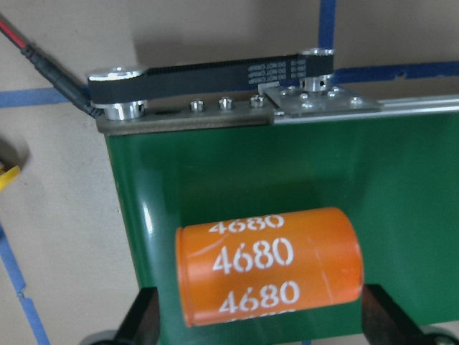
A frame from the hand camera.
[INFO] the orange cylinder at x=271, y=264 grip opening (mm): 45
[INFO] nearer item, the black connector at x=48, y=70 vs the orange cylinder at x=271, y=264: orange cylinder
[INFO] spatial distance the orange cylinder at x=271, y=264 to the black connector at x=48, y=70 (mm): 168
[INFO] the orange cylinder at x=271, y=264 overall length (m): 0.08
